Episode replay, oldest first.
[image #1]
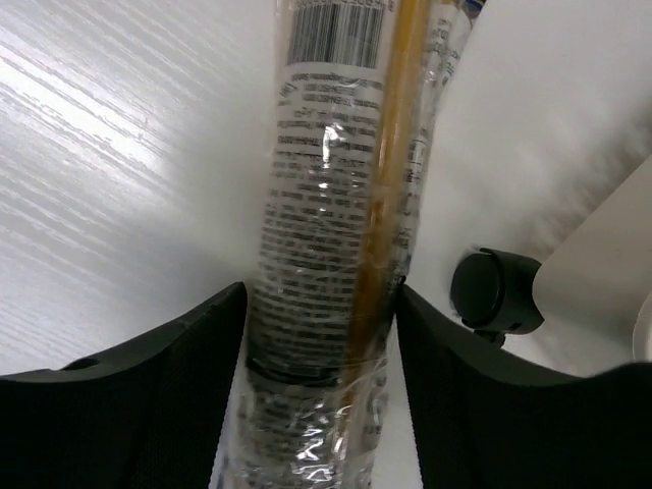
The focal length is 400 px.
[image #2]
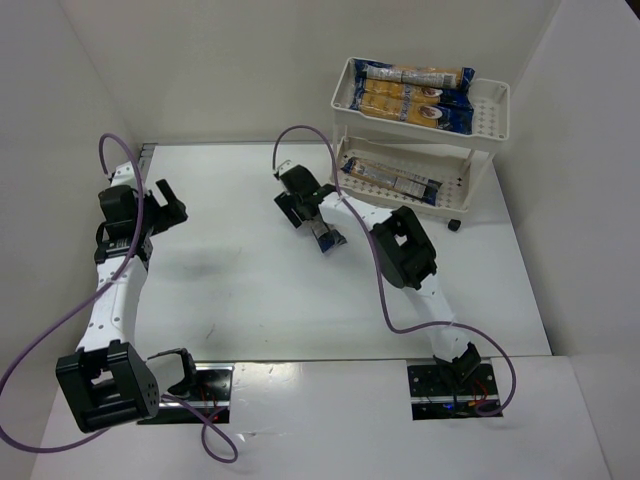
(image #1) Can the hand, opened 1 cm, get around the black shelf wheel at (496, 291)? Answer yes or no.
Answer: No
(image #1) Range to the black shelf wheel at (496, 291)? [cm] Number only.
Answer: 15.7
